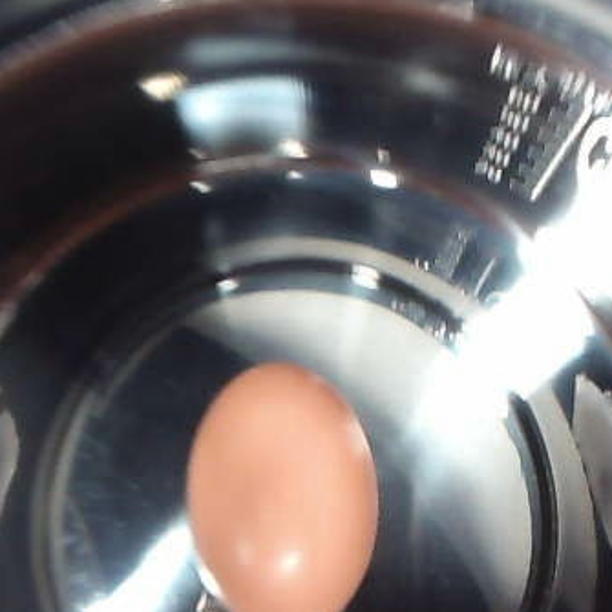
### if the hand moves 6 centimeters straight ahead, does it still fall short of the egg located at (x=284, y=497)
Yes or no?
no

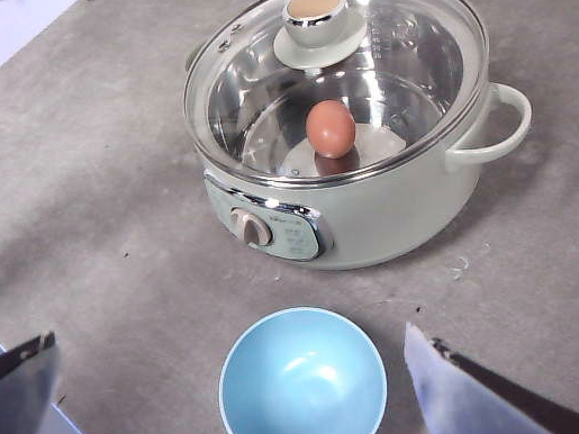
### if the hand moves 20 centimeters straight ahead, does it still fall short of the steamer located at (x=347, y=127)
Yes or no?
yes

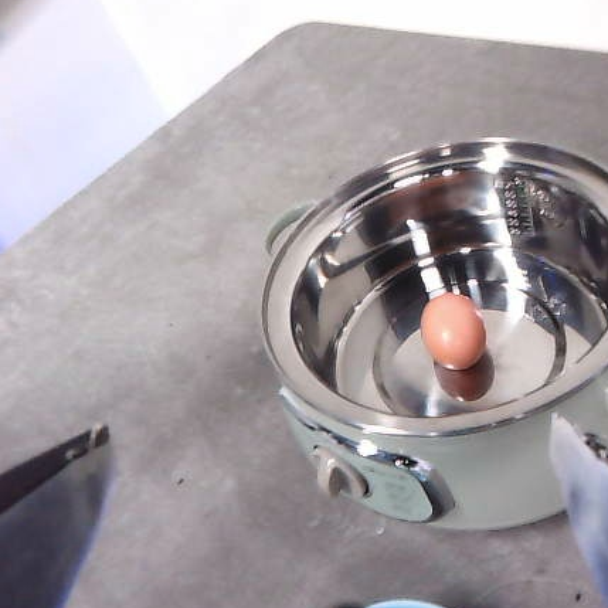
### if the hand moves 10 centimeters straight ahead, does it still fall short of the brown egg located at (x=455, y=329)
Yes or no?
yes

